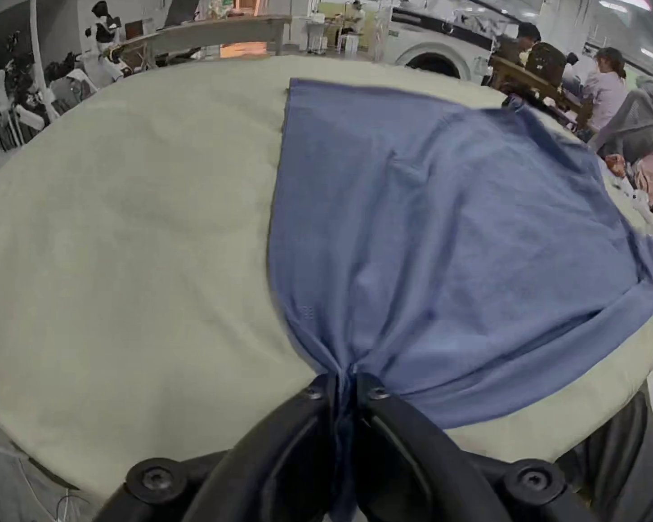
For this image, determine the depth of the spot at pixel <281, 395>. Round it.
I'd estimate 0.10 m.

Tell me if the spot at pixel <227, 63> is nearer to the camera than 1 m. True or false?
true

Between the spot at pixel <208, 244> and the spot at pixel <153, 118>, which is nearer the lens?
Going with the spot at pixel <208, 244>.

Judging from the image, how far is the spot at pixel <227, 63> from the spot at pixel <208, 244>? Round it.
Close to 0.77 m.

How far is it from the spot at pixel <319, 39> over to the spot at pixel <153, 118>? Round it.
That's roughly 6.03 m.

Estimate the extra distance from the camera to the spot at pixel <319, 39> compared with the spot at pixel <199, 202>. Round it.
Around 4.02 m deeper.

